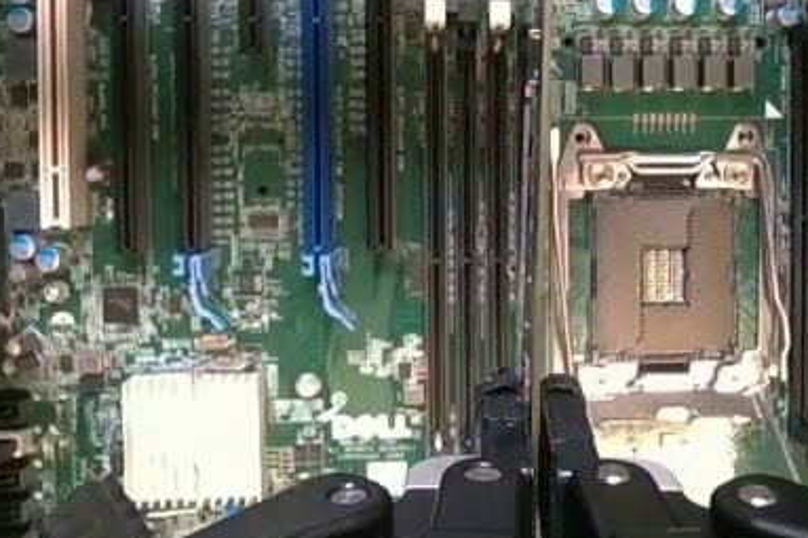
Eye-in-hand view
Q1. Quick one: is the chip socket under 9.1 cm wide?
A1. yes

